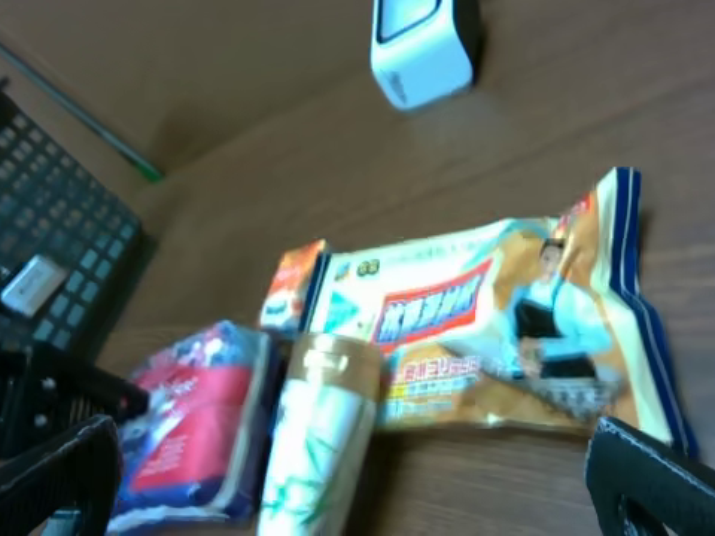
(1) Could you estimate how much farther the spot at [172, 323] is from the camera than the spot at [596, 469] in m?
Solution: ~0.455 m
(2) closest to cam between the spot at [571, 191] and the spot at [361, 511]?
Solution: The spot at [361, 511]
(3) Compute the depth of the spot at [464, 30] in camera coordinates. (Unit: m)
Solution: ~0.428 m
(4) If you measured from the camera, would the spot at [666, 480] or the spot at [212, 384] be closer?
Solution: The spot at [666, 480]
